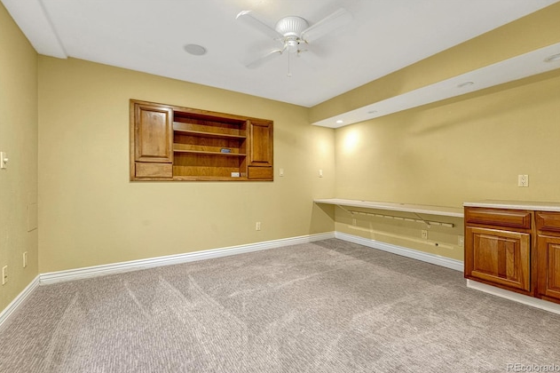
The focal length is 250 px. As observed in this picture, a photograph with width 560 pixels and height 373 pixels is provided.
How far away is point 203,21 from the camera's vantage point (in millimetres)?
2240

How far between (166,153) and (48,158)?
3.97 feet

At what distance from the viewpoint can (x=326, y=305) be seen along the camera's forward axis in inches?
88.9

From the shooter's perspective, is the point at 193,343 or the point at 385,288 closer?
the point at 193,343

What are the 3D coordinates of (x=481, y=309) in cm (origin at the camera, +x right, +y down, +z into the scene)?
(178, 108, 218)

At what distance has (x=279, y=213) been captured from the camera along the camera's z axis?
4400mm

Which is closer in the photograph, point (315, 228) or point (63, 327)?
point (63, 327)

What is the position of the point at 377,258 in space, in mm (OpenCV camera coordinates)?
(1441, 1066, 3655)

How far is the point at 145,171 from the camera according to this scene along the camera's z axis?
327 cm

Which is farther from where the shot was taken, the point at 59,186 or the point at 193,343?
the point at 59,186

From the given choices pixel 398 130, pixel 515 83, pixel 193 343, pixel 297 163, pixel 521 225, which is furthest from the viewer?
pixel 297 163

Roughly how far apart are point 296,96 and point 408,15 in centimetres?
216

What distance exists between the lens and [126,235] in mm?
3163

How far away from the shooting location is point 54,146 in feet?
9.15

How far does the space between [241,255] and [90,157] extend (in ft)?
7.78

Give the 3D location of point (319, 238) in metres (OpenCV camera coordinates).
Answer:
(0.79, 1.02, 4.87)

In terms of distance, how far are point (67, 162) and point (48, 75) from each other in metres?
0.97

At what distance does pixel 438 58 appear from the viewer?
8.95 feet

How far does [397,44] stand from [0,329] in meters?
4.27

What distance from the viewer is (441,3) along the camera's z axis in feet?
6.64

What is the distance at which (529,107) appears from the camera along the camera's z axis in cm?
262

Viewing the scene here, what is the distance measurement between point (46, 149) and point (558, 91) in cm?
538

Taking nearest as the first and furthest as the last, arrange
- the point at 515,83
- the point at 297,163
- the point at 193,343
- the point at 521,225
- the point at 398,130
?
the point at 193,343, the point at 521,225, the point at 515,83, the point at 398,130, the point at 297,163
